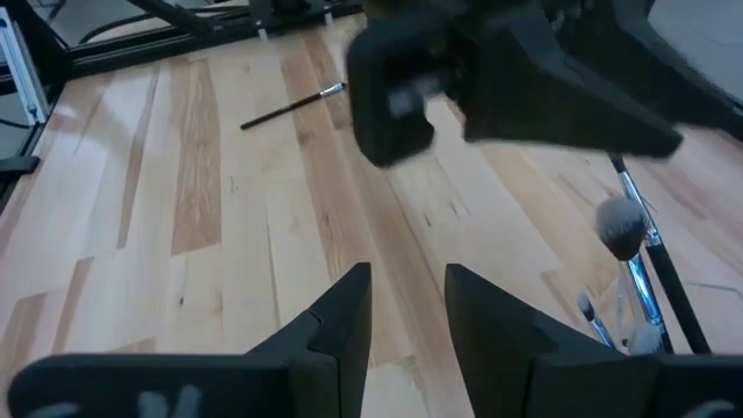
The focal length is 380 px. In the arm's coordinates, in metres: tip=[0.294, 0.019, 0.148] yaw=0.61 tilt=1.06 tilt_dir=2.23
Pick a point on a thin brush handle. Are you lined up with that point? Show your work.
Thin brush handle: at (677, 294)
Where the gripper would land if lowered vertically: (411, 408)
Offset right in the image ≈ 0.132 m
Offset up in the image ≈ 0.030 m
Image right, in the arm's axes = (cos(yaw), sin(yaw)) = (cos(0.61), sin(0.61)) = (0.820, 0.573)
Image up, in the arm's axes = (-sin(yaw), cos(yaw)) = (-0.573, 0.820)
Move = offset right × image right + offset up × image up = 0.132 × (0.820, 0.573) + 0.030 × (-0.573, 0.820) = (0.091, 0.100) m
Goal = tip + move = (0.294, 0.019) + (0.091, 0.100) = (0.385, 0.119) m
Length of the move = √(0.091² + 0.100²) = 0.135 m
Lined up (within 0.02 m)? 0.135 ≥ 0.02, so no
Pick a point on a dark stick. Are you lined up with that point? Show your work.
Dark stick: at (337, 88)
Where the gripper would land if lowered vertically: (411, 408)
Offset right in the image ≈ -0.069 m
Offset up in the image ≈ 0.364 m
Image right, in the arm's axes = (cos(yaw), sin(yaw)) = (cos(0.61), sin(0.61)) = (0.820, 0.573)
Image up, in the arm's axes = (-sin(yaw), cos(yaw)) = (-0.573, 0.820)
Move = offset right × image right + offset up × image up = -0.069 × (0.820, 0.573) + 0.364 × (-0.573, 0.820) = (-0.265, 0.259) m
Goal = tip + move = (0.294, 0.019) + (-0.265, 0.259) = (0.029, 0.278) m
Length of the move = √((-0.265)² + 0.259²) = 0.371 m
Lined up (within 0.02 m)? 0.371 ≥ 0.02, so no
